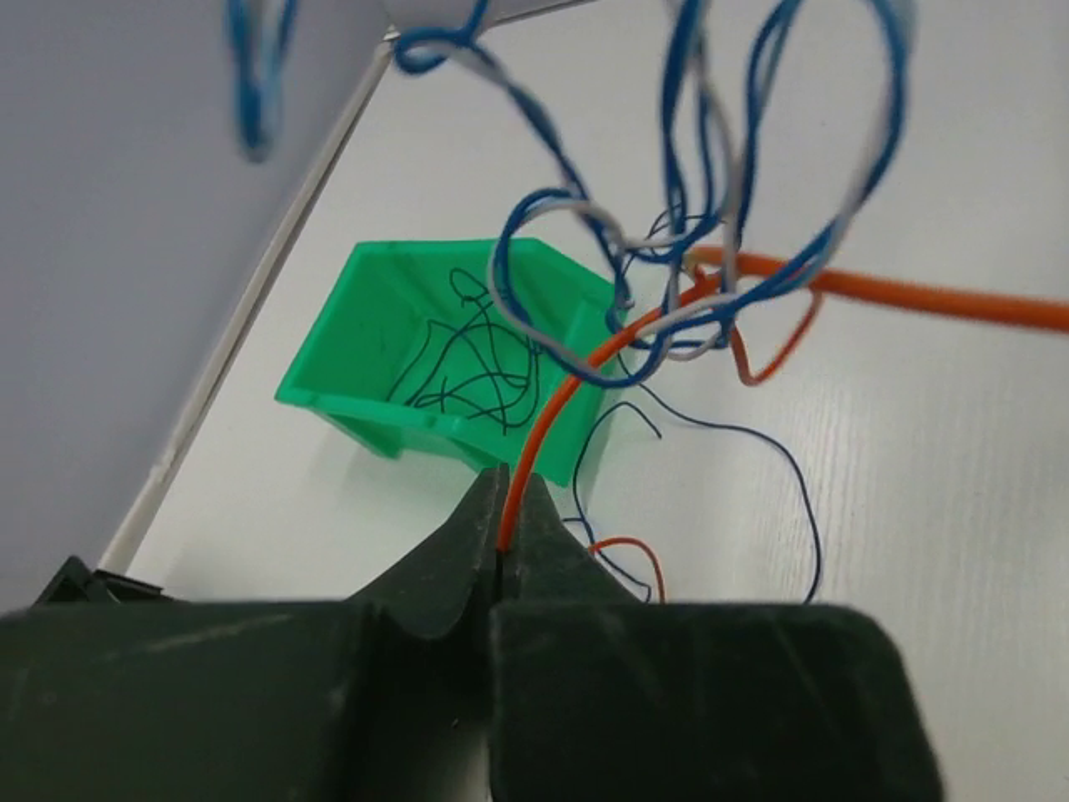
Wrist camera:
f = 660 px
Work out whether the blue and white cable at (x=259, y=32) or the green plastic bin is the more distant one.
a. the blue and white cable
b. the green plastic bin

a. the blue and white cable

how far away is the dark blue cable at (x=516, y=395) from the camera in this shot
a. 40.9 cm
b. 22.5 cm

a. 40.9 cm

